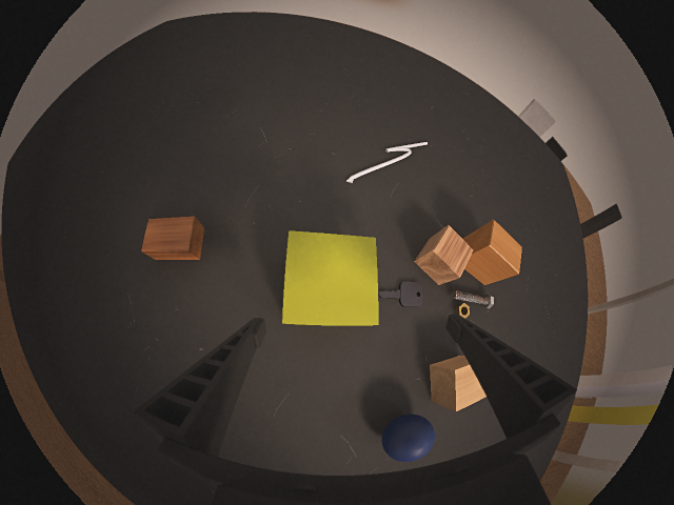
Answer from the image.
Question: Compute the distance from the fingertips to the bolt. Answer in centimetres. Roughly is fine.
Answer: Approximately 15 cm

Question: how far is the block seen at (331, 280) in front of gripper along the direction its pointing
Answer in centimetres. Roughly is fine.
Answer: Approximately 2 cm

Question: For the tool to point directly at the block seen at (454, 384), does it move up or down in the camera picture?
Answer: Down

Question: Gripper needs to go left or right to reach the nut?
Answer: Right

